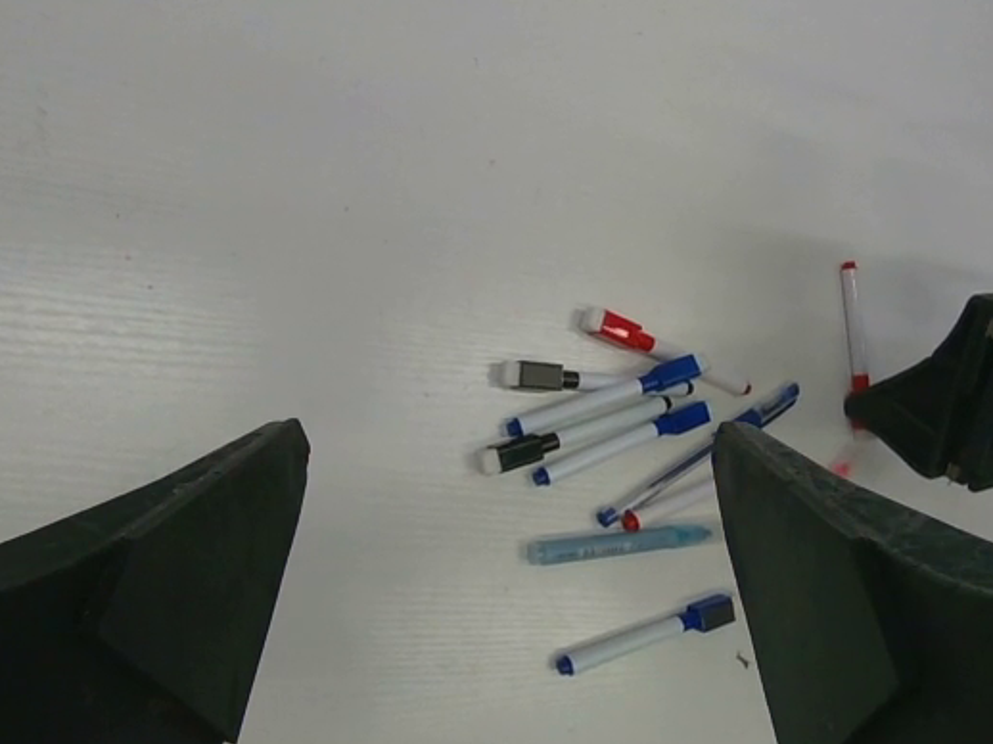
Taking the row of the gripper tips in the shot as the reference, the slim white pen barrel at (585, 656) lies below it.
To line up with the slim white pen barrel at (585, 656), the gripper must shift right.
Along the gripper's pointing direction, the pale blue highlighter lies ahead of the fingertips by 7.4 centimeters.
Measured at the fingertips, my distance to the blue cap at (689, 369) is 24.7 centimeters.
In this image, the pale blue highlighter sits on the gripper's right.
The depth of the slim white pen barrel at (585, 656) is 36.4 centimeters.
